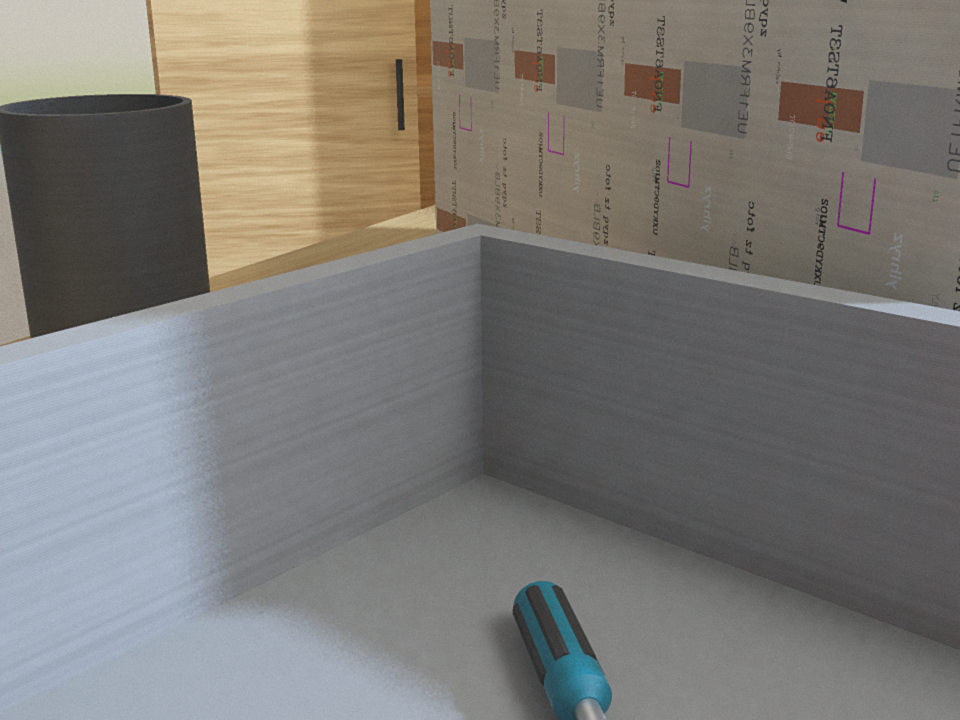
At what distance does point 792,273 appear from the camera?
297mm

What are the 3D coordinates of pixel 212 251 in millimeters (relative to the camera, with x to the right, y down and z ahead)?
(-440, -179, 1821)

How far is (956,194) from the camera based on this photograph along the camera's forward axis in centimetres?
24.6

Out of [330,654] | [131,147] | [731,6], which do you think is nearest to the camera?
[330,654]

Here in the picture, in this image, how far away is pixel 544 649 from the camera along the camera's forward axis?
0.738ft

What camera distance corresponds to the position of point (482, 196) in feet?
1.476

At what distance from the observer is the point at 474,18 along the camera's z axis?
0.431 m

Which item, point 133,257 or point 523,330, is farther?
point 133,257

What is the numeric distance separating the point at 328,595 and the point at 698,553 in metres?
0.094

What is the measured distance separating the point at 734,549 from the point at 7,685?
0.167 metres

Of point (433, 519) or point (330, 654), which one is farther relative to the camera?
point (433, 519)

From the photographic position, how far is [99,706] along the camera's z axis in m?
0.226

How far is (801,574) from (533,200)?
7.69 inches

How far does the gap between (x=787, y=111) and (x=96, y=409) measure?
18.6cm

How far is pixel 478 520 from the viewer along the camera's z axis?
300 millimetres

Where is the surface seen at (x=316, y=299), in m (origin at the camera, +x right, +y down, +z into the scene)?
(-0.039, -0.014, 0.264)

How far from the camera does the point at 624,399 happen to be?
0.285m
